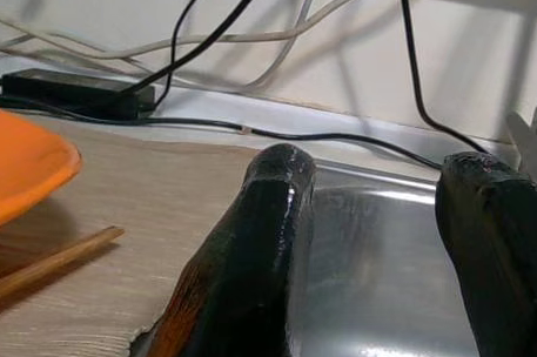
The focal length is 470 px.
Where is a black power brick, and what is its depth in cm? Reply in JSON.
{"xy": [94, 96], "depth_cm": 46.3}
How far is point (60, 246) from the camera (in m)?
0.223
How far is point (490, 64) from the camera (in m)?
0.496
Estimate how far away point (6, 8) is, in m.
0.513
